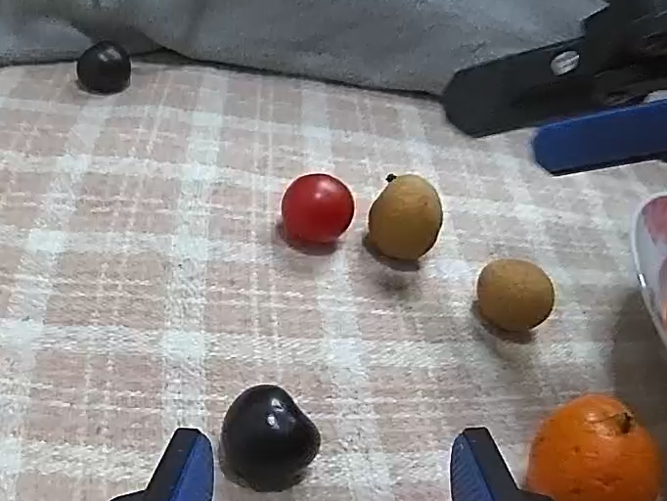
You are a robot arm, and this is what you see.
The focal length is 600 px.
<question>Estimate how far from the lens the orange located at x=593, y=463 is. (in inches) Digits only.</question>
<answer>6</answer>
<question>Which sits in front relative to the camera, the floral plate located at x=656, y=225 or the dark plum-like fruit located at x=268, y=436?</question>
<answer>dark plum-like fruit</answer>
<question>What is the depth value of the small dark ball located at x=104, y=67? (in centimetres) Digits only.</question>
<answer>24</answer>
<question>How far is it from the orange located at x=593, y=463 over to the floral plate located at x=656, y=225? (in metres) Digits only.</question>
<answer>0.14</answer>
